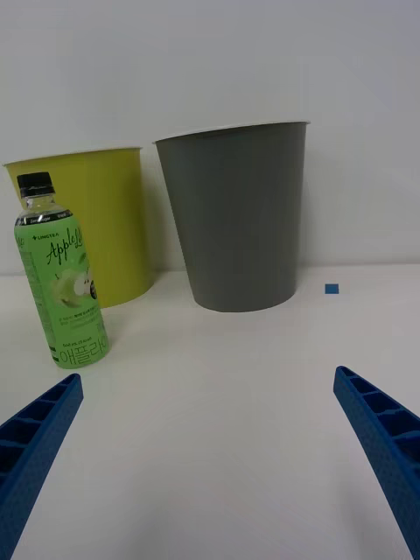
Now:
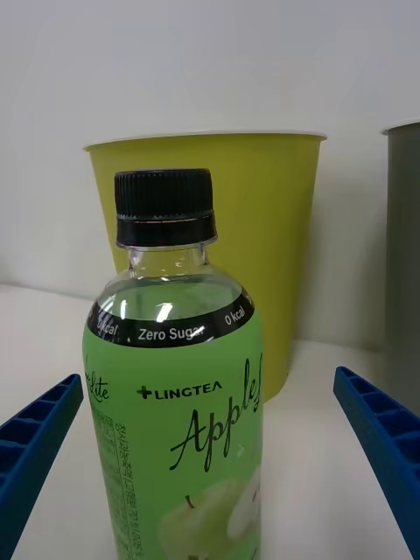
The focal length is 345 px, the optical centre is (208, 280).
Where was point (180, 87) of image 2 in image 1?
[60, 119]
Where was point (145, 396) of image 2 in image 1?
[35, 239]
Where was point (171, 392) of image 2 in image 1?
[42, 236]
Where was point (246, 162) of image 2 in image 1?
[87, 165]
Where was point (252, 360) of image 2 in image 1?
[70, 229]
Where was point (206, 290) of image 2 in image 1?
[51, 208]
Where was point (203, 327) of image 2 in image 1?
[49, 217]
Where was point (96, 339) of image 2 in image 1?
[18, 226]
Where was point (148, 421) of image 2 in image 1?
[37, 247]
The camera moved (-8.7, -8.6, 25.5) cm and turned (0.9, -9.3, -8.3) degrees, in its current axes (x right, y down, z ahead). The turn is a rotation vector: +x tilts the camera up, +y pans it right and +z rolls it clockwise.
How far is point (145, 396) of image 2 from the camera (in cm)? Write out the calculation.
Same point in image 1: (35, 239)
Lens distortion: small
With the camera's turn undone = (35, 239) rotated by (-0.9, 9.3, 8.3) degrees = (107, 228)
Disparity in y = 228 − 396 = -168 px
Pixels from centre = 228 − 280 = -52 px
Depth = (focal length × move down − pixels from centre × move ahead) ÷ disparity = (345 × (-8.6) − (-52) × 25.5) ÷ (-168) = (-2967 − (-1326)) ÷ (-168) = -1641 ÷ (-168) = 9.8 cm
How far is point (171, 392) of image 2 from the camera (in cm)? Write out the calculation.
Same point in image 1: (42, 236)
Lens distortion: small
With the camera's turn undone = (42, 236) rotated by (-0.9, 9.3, 8.3) degrees = (114, 226)
Disparity in y = 226 − 392 = -166 px
Pixels from centre = 226 − 280 = -54 px
Depth = (focal length × move down − pixels from centre × move ahead) ÷ disparity = (345 × (-8.6) − (-54) × 25.5) ÷ (-166) = (-2967 − (-1377)) ÷ (-166) = -1590 ÷ (-166) = 9.6 cm
